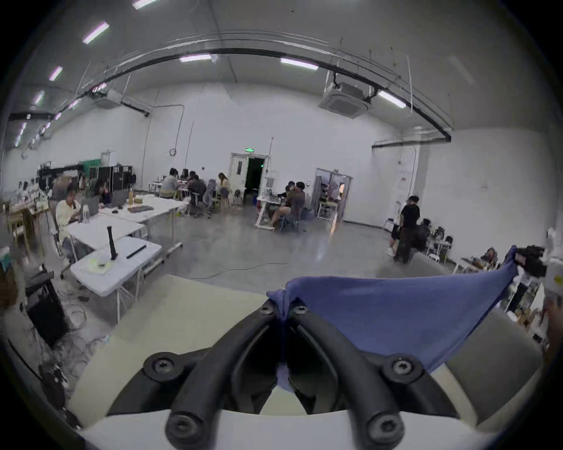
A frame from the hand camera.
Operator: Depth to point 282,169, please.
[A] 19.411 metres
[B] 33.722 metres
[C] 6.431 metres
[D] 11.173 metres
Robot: [C] 6.431 metres
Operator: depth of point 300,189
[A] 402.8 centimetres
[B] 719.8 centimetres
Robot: [A] 402.8 centimetres
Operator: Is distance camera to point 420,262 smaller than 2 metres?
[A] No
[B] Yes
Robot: [B] Yes
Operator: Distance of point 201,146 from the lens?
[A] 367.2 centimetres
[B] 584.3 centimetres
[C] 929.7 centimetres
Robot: [B] 584.3 centimetres
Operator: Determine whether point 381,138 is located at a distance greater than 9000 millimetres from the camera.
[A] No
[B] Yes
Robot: [A] No
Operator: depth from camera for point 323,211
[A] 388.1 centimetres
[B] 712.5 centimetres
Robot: [B] 712.5 centimetres
